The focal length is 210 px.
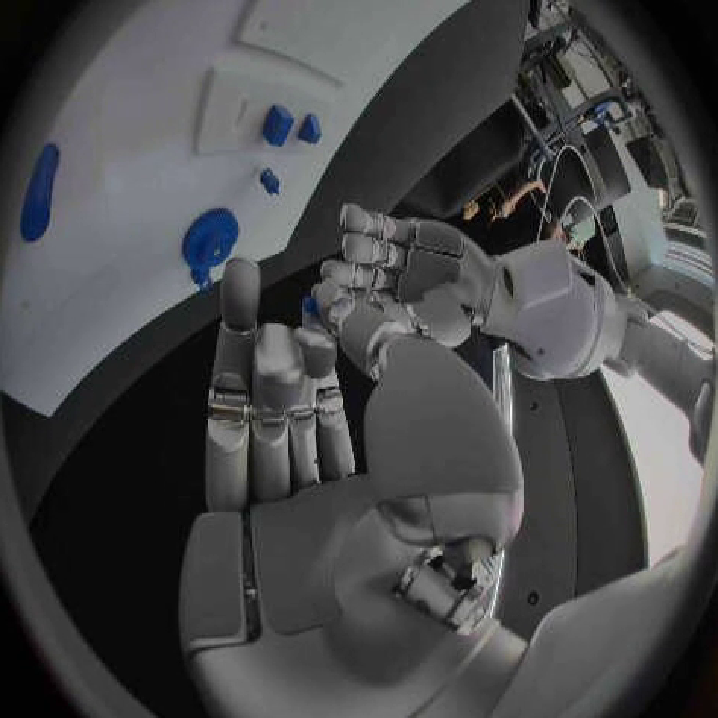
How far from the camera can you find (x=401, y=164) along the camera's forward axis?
0.370 metres

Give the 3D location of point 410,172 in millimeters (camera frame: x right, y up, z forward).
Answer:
(138, 393, 442)

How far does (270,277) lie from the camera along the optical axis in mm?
396

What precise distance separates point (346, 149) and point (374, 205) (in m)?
0.303

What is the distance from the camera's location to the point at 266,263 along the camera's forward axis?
1.085 feet

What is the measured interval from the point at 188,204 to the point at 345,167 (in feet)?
0.747

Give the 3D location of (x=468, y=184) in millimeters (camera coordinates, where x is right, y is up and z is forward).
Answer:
(768, 972, 1106)

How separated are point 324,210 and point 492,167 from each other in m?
1.329

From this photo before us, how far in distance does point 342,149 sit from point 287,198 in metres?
0.089

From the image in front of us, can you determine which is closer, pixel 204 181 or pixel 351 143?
pixel 204 181

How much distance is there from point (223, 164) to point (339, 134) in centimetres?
13.6

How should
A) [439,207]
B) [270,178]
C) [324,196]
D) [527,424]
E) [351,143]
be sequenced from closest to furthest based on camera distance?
[270,178] < [351,143] < [324,196] < [439,207] < [527,424]

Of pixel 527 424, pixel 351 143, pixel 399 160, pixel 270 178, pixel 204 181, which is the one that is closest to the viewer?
pixel 204 181

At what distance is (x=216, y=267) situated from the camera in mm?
214

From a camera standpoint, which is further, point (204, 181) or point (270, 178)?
point (270, 178)

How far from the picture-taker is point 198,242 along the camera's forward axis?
0.144m

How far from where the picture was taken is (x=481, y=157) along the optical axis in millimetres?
924

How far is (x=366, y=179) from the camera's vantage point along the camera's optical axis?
338mm

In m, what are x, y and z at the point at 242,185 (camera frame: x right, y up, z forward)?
(-0.111, 0.134, 0.149)

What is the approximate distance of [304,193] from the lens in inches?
9.46

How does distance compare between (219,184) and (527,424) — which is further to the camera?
(527,424)

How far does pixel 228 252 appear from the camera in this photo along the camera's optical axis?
0.185 m

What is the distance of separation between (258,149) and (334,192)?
199 mm
